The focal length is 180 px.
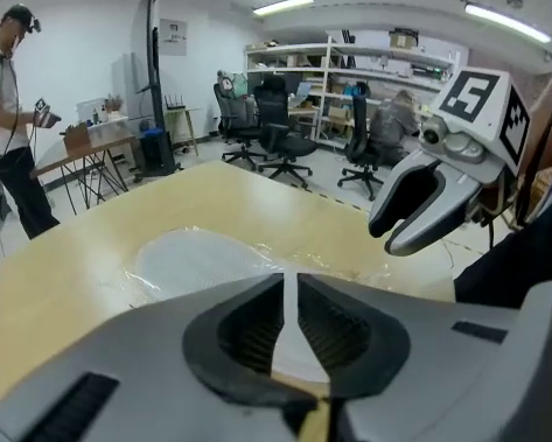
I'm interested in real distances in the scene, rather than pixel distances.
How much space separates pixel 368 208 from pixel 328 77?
8.371 ft

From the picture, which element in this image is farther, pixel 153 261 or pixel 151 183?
pixel 151 183

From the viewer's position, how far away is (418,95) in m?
1.88

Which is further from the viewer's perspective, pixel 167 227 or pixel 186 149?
pixel 186 149

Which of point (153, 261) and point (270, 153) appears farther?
point (270, 153)

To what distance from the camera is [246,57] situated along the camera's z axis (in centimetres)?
283.3

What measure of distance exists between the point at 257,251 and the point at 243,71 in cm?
435.1

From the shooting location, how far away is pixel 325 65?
222.6cm

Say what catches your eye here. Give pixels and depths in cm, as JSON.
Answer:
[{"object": "bag", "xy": [200, 253], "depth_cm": 24.2}]

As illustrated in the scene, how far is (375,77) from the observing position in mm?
2046

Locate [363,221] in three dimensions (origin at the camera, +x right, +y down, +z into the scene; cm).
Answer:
(16.3, 0.3, 30.7)

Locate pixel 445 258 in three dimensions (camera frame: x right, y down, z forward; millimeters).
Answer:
(286, 77, 230)

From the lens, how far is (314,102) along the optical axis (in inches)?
111.51

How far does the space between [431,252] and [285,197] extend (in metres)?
0.29

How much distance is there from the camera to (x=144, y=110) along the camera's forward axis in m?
1.72

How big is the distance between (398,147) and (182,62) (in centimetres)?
342.9

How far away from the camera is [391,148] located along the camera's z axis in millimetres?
1490

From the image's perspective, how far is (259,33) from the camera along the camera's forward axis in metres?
2.73
